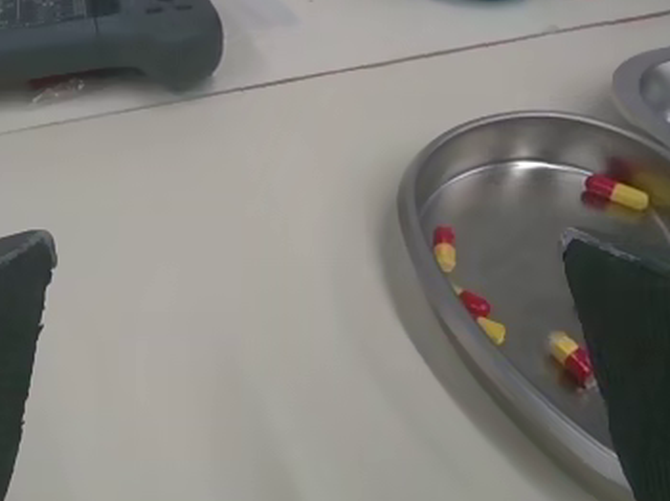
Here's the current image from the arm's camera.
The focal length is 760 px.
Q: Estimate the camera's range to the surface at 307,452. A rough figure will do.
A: about 21 cm
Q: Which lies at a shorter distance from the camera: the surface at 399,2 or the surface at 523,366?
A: the surface at 523,366
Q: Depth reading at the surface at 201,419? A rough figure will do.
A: about 21 cm
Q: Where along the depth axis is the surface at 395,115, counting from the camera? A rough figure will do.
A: about 34 cm
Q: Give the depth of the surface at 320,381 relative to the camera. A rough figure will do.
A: about 23 cm
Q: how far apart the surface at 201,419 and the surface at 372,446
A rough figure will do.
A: about 5 cm
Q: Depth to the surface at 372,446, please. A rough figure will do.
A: about 21 cm
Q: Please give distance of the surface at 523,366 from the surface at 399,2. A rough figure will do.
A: about 26 cm
